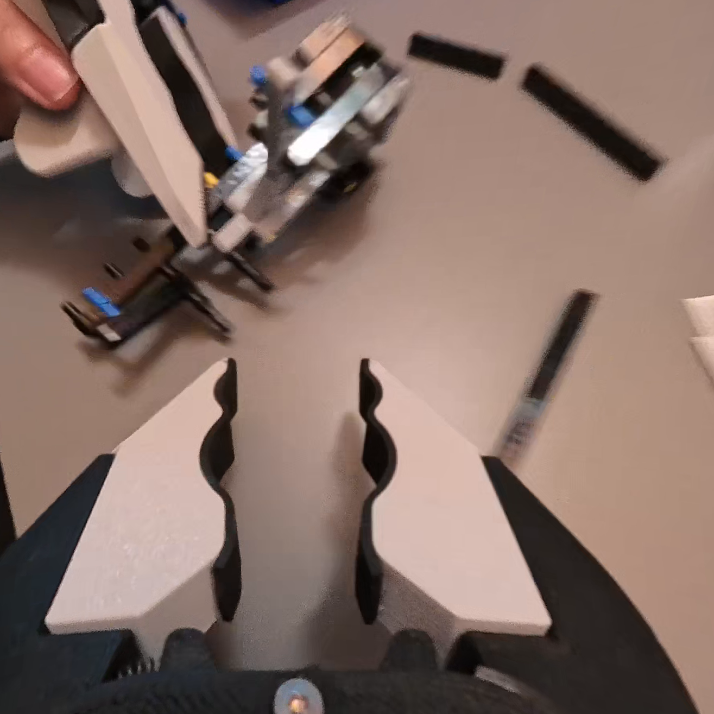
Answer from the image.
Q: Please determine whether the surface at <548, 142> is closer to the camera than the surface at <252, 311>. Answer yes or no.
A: No.
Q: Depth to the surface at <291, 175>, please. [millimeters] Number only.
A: 175
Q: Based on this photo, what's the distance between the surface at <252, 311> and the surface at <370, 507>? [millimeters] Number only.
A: 137
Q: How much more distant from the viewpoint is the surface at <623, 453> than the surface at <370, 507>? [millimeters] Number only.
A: 95
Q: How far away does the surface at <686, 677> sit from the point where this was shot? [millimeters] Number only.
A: 141
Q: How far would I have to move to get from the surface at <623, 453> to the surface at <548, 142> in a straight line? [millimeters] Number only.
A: 158
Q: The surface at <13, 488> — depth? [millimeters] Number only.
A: 154
